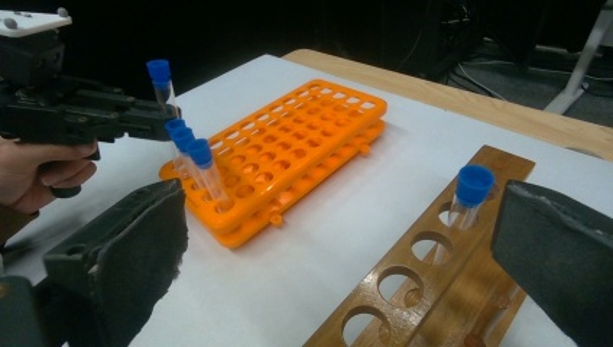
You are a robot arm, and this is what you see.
<question>In a mirror-image copy of this picture, where would the blue cap located at (476, 177) be relative to the blue-capped tube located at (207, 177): right or left?
a: left
b: right</question>
<answer>a</answer>
<question>To centre the blue-capped tube by extending the frame, which side should I extend, left or right?
a: right
b: left</question>
<answer>b</answer>
<question>Moving the blue-capped tube and the blue cap located at (476, 177) only sideways so that one eclipses the other as seen from the camera, which does the eclipsing, the blue-capped tube or the blue cap located at (476, 177)?
a: the blue cap
b: the blue-capped tube</question>
<answer>a</answer>
